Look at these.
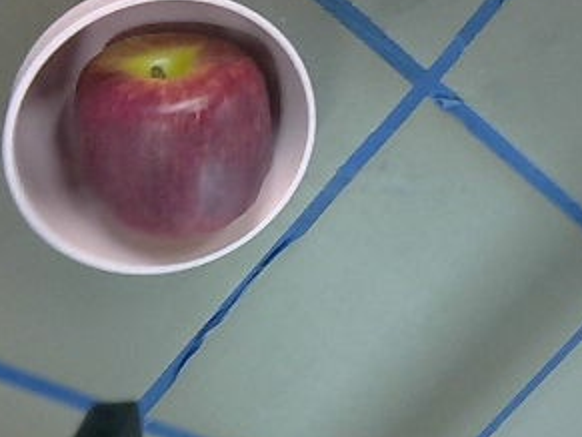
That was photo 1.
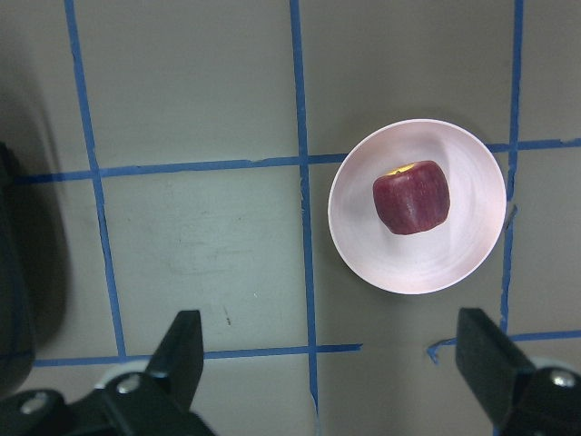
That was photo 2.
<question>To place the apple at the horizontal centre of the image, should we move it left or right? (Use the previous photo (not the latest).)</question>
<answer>right</answer>
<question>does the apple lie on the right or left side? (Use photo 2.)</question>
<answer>right</answer>
